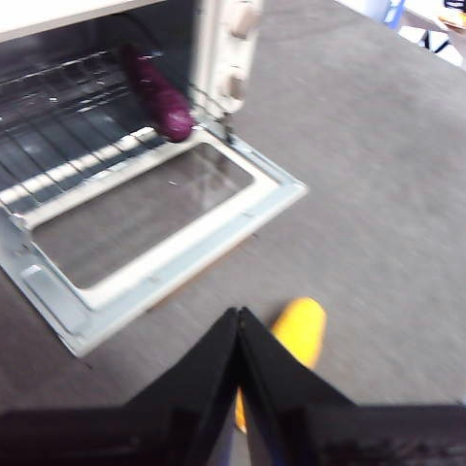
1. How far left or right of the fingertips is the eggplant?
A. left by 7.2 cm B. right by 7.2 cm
A.
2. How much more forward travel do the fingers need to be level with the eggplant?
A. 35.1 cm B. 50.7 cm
A.
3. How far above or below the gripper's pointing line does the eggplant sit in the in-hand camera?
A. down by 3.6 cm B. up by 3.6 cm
B.
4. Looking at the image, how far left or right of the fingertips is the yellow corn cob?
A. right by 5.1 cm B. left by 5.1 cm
A.
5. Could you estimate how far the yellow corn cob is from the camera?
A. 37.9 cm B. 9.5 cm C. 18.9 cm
A.
